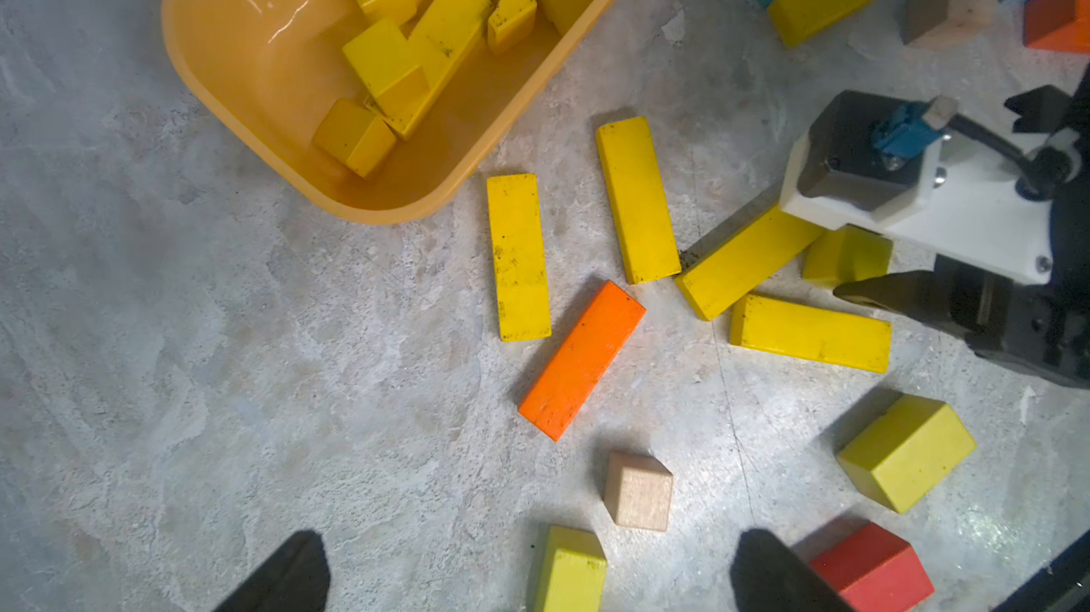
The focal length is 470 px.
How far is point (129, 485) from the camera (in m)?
0.26
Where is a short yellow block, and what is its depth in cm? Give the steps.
Location: (629, 159)
Opposite edges: (620, 122), (655, 279)
Size in pixels = sqrt((655 - 620)^2 + (279 - 122)^2) = 161 px
Real size ≈ 8.9 cm
Distance = focal length * real size / size in pixels = 470 * 8.9 / 161 = 26.0 cm
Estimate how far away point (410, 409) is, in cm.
27.5
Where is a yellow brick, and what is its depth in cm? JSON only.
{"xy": [512, 191], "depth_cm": 27.1}
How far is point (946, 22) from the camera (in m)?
0.28
